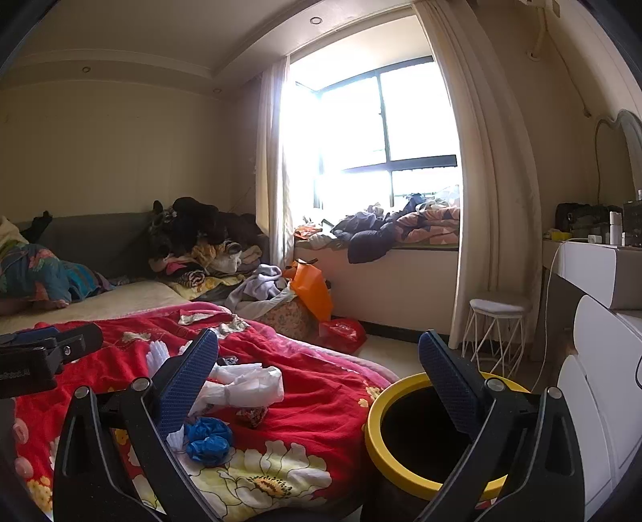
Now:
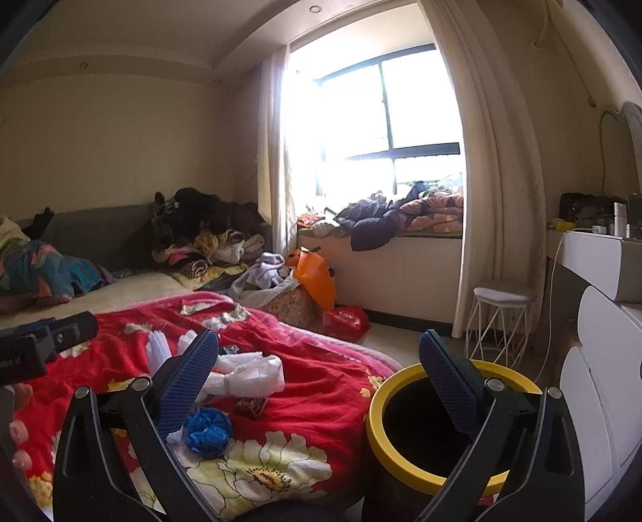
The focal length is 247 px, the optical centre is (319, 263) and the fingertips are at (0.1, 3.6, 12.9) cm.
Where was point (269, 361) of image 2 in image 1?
[269, 372]
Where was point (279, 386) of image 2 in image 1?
[278, 396]
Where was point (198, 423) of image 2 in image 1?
[198, 432]
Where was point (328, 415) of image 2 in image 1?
[326, 425]
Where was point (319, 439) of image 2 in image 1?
[319, 448]
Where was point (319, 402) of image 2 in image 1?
[318, 412]
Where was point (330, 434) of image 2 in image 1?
[329, 443]
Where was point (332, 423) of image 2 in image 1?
[331, 432]
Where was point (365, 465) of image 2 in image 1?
[364, 473]
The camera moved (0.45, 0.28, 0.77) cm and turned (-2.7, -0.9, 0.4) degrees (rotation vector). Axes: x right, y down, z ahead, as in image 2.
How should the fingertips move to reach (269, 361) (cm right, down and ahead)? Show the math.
In image 1: (269, 372)
Lens distortion: small
Corrected for the turn = (269, 372) rotated by (2.7, 0.9, -0.4) degrees = (275, 358)
Parallax in x = 275 − 269 = 6 px, too small to triangulate
Estimated depth ≈ 29.5 cm
Right of the camera ≈ -6.4 cm
Down from the camera ≈ 12.5 cm
Offset = (right, down, depth) − fingertips = (-6.4, 12.5, 29.5) − (0.1, 3.6, 12.9) = (-6.5, 8.9, 16.6) cm
Between the fingers? no
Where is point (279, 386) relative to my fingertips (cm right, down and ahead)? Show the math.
In image 1: (278, 396)
Lens distortion: too large to triangulate
Estimated depth ≈ 28.7 cm
Right of the camera ≈ -5.2 cm
Down from the camera ≈ 15.8 cm
Offset = (right, down, depth) − fingertips = (-5.2, 15.8, 28.7) − (0.1, 3.6, 12.9) = (-5.3, 12.2, 15.8) cm
Between the fingers? no
